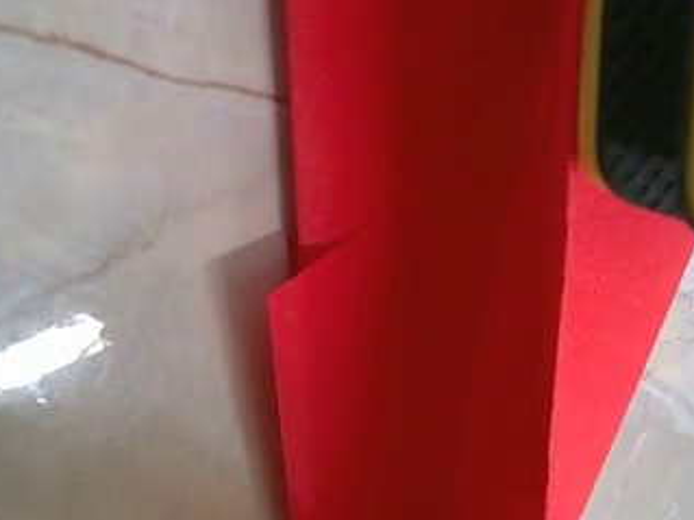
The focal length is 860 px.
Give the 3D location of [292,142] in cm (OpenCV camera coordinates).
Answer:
(-0.4, -0.9, 6.5)

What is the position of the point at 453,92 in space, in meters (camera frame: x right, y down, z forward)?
(0.009, -0.014, 0.071)

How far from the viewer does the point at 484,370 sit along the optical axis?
0.078 m

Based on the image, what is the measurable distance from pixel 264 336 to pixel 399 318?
0.014 metres

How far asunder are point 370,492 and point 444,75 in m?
0.038

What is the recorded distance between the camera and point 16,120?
4.9 centimetres

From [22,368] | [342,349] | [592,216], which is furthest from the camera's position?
[592,216]

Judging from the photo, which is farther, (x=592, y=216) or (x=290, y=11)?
(x=592, y=216)

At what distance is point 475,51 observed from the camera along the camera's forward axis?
0.230 feet

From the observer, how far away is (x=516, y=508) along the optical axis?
2.87 inches

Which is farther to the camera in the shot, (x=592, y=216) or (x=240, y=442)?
(x=592, y=216)

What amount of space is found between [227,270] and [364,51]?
0.064ft

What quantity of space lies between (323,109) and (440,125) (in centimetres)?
1.1

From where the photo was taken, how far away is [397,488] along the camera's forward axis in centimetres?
8.1

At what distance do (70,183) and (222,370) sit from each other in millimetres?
20

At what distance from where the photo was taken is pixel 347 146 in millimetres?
68

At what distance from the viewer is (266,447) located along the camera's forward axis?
7.1 centimetres

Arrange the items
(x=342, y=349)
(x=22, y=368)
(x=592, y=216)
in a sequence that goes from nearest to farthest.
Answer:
(x=22, y=368), (x=342, y=349), (x=592, y=216)

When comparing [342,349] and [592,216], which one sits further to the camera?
[592,216]

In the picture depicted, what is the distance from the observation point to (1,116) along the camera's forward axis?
0.048 meters

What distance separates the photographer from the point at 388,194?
7.1cm

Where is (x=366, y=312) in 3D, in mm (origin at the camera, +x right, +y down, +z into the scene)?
(2, 5, 73)

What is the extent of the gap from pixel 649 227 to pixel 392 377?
0.180 ft
